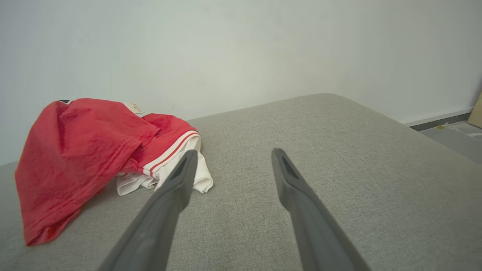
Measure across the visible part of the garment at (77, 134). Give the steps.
True size ≈ 12.7 cm
Edges: (56, 101), (108, 182)
Size in the image = sqrt((108 - 56)^2 + (182 - 101)^2) = 96 px
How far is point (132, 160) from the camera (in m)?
0.252
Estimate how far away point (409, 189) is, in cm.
21.0
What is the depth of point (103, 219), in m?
0.233
